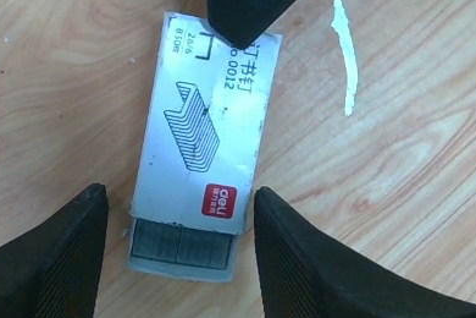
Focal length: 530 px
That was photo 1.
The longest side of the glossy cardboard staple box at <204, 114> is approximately 64 mm.
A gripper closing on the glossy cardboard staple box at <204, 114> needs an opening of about 30 mm.
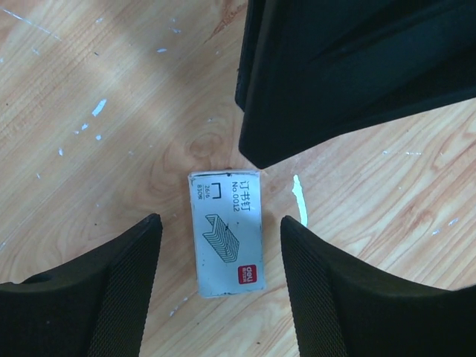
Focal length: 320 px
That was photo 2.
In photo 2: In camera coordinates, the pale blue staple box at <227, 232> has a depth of 141 mm.
